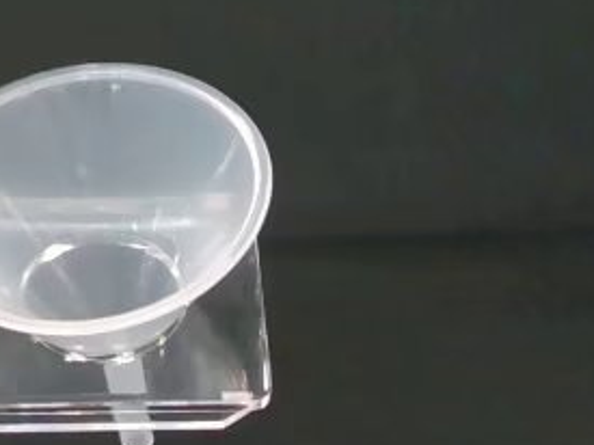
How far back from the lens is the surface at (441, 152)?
Somewhere near 686mm.

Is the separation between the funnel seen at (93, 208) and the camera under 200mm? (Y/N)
N.

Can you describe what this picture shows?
A translucent plastic funnel sits in a clear stand with its stem pointing down, against a dark background.

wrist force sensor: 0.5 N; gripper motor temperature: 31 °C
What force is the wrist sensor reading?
0.5 N

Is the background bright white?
No, the background is very dark.

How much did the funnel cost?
I can't tell the funnel's price from a photo.

